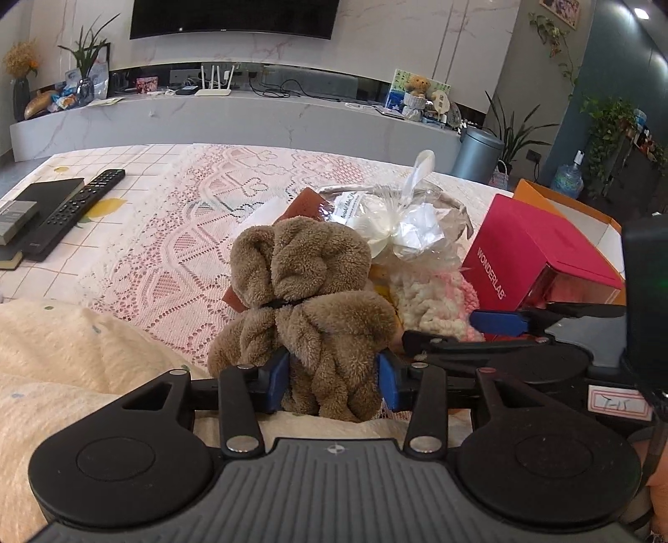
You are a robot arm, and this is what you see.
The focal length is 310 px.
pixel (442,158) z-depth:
1735 mm
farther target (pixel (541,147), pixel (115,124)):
Pixel (541,147)
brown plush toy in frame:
True
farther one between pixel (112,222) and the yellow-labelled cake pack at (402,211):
Not in the image
